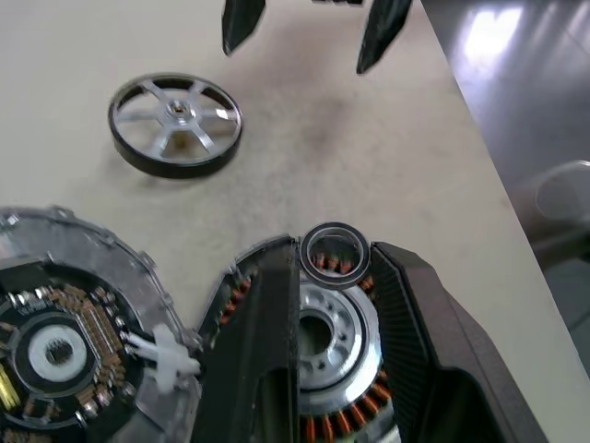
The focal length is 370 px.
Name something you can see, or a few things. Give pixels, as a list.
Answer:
- small metal ring (335, 255)

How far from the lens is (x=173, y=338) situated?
0.410ft

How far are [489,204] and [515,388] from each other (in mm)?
161

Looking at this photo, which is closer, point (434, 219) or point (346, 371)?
point (346, 371)

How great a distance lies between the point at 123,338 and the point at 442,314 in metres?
0.098

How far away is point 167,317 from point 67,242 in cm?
4.2

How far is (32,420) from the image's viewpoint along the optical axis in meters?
0.095

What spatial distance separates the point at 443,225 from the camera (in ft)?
0.622

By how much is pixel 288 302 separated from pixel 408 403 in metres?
0.029

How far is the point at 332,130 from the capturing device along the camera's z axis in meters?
0.238

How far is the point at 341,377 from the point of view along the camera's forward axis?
0.409ft

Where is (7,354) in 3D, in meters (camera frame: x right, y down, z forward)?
(-0.078, 0.035, 0.097)

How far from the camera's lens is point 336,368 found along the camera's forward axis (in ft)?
0.413

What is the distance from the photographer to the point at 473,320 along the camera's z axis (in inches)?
2.60

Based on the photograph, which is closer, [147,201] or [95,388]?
[95,388]

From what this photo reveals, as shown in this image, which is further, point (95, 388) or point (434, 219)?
point (434, 219)

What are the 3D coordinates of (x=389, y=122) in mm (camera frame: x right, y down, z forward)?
(62, -67, 239)

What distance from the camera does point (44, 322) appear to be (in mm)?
106
